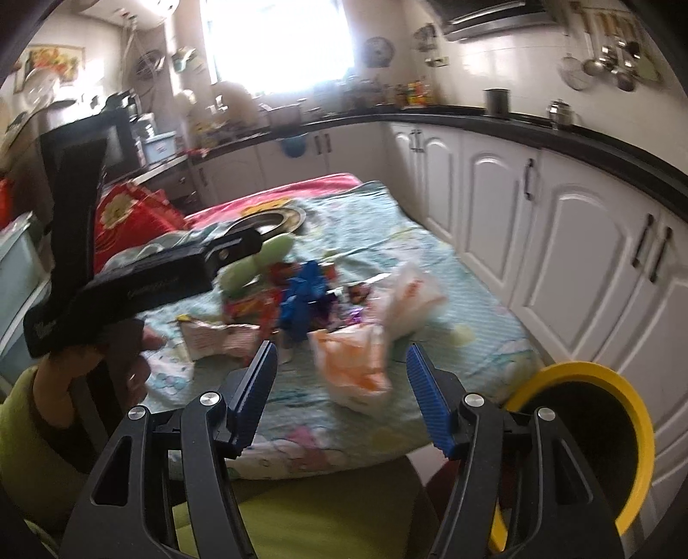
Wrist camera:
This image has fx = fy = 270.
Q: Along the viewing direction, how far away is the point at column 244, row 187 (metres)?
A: 1.54 meters.
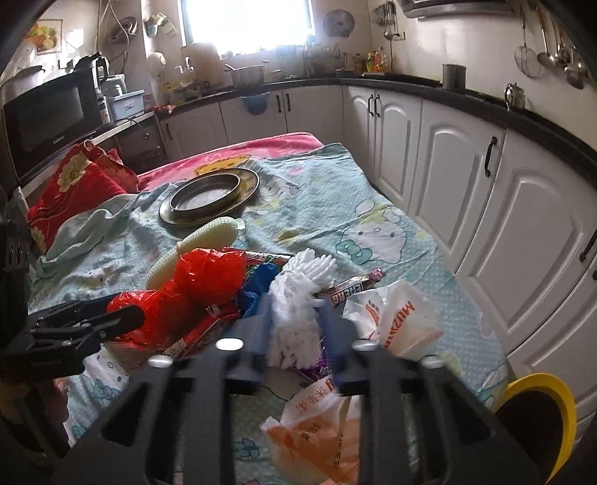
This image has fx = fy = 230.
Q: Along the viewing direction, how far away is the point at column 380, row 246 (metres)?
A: 0.27 meters.
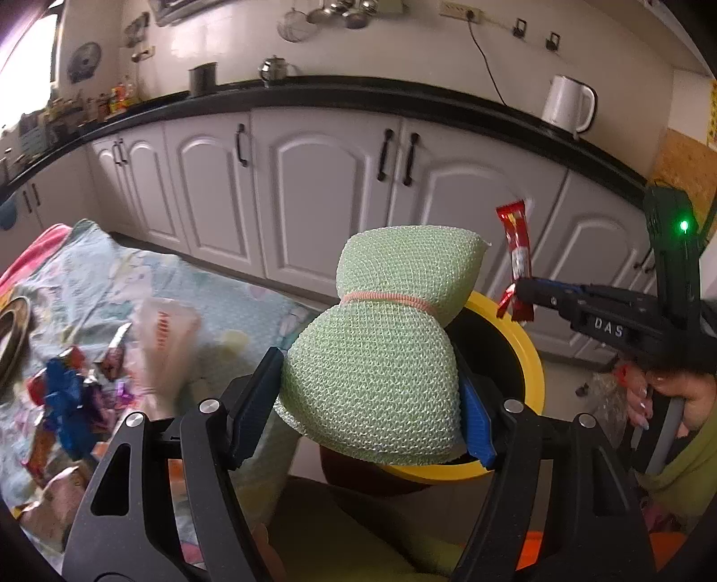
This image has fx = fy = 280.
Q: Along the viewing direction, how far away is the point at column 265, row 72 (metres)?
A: 0.81 meters.
